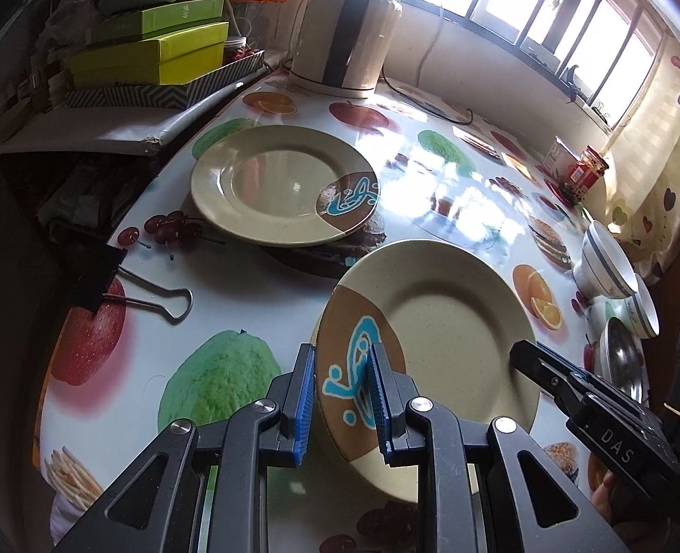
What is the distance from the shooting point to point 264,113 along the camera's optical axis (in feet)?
0.900

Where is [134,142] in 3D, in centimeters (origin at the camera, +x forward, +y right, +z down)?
(21.6, -22.4, -14.8)

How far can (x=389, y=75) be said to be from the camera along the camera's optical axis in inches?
20.62

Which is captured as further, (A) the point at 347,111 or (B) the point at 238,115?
(A) the point at 347,111

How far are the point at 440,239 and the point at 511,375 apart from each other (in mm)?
128

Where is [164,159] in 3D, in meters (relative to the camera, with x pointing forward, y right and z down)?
(0.264, -0.210, -0.141)

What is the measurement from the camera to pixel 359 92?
0.353 meters

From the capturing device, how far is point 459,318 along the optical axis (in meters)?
0.154

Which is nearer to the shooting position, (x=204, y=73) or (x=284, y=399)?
(x=284, y=399)

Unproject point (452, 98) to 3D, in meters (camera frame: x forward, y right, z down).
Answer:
(0.537, 0.274, -0.436)

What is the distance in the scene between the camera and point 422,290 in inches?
6.05

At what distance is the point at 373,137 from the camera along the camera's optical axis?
29.5 cm

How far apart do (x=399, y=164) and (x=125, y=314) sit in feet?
0.924

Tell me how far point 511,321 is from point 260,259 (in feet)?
0.556

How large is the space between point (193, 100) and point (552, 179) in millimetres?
691

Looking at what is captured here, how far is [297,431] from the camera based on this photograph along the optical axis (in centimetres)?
7.1

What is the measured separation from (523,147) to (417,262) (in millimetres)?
626

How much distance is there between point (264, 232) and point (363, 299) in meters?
0.076

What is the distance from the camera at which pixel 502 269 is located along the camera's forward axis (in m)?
0.231

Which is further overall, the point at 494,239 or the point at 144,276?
the point at 494,239

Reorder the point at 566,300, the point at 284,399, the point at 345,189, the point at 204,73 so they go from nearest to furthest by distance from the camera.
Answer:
the point at 284,399 < the point at 345,189 < the point at 566,300 < the point at 204,73

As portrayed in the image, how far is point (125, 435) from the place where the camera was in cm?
9.6

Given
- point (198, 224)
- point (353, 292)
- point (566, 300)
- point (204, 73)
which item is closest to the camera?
point (353, 292)
